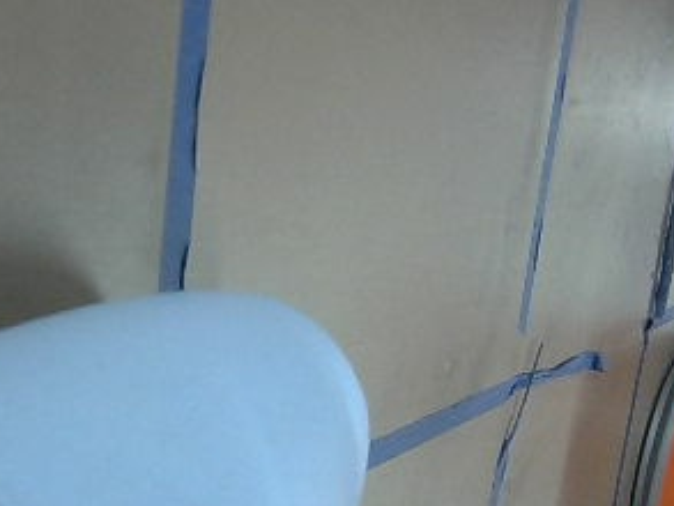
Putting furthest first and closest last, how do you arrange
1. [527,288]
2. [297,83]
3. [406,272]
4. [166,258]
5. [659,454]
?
1. [659,454]
2. [527,288]
3. [406,272]
4. [297,83]
5. [166,258]

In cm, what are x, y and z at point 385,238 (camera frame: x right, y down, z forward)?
(1.4, -0.4, 32.8)

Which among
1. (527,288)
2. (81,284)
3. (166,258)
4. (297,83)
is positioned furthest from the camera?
(527,288)

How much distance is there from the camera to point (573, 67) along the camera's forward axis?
45.3 centimetres

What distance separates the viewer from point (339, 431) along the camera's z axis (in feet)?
0.595

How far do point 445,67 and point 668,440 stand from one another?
0.438m

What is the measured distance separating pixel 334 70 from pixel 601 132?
0.247m

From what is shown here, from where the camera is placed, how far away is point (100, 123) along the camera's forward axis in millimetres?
210

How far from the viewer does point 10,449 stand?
11.7 centimetres

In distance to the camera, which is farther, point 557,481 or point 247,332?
point 557,481

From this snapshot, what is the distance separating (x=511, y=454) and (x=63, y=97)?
324 mm

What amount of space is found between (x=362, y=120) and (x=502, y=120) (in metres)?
0.105

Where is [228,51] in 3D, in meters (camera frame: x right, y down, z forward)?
(-0.024, -0.044, 0.244)

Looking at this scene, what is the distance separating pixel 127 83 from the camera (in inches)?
8.50

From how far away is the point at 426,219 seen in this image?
351 mm

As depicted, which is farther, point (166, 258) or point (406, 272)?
point (406, 272)

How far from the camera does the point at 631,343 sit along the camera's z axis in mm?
633

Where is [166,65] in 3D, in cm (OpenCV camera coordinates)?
(-3.5, -3.8, 22.5)

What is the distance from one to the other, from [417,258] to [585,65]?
15.9cm

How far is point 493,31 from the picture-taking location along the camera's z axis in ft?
1.222

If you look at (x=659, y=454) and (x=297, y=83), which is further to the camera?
(x=659, y=454)

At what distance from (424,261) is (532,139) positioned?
0.095 metres

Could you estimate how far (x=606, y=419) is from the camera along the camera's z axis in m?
0.611
